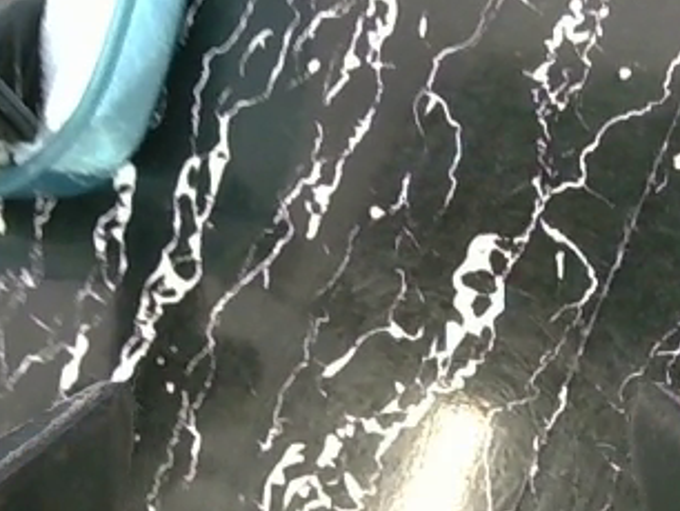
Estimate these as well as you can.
### I need the actual distance from the spot at pixel (132, 292) to the spot at pixel (556, 441), not the on-screen one. Reply in plain English.
approx 23.2 cm

### Tell me how far it is between the spot at pixel (50, 167) and the spot at pixel (358, 283). Reply in plain English.
15.2 cm

### Which sits further from the lens, the spot at pixel (207, 218) or the spot at pixel (458, 385)? Reply in plain English.
I'd go with the spot at pixel (207, 218).

### How far does the camera sit from the spot at pixel (132, 292)? Reply in plain English.
Depth: 45.6 cm.

### Which one is less deep in the scene, the spot at pixel (556, 441) or the spot at pixel (50, 167)? Reply in plain English.
Going with the spot at pixel (556, 441).

### How far off is the spot at pixel (358, 283) from whoever took this picture? Reply in plain English.
Somewhere near 40.1 cm.

